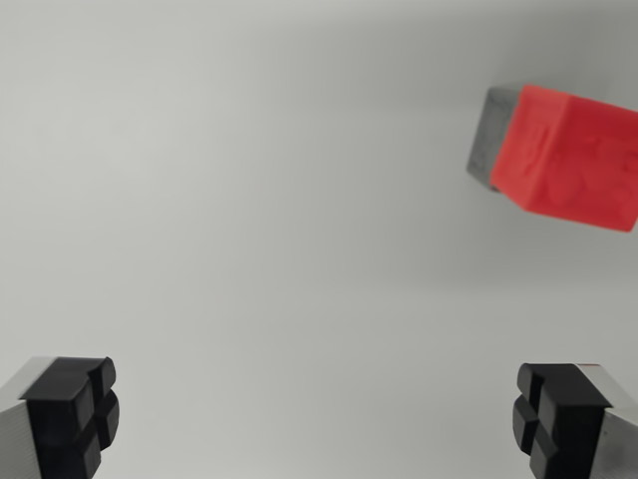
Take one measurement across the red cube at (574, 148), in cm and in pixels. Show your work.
Actual size ≈ 5.3 cm
Edges: (559, 217), (586, 99)
Size in the image = √((586 − 559)² + (217 − 99)²) = 121 px
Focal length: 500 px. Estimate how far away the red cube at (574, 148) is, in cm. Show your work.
Distance = focal length × actual size / size in the image = 500 × 5.3 / 121 = 21.9 cm
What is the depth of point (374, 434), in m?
0.410
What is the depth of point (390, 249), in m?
0.357
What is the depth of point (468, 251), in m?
0.358
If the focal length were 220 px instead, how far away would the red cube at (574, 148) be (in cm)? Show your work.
Distance = focal length × actual size / size in the image = 220 × 5.3 / 121 = 9.6 cm
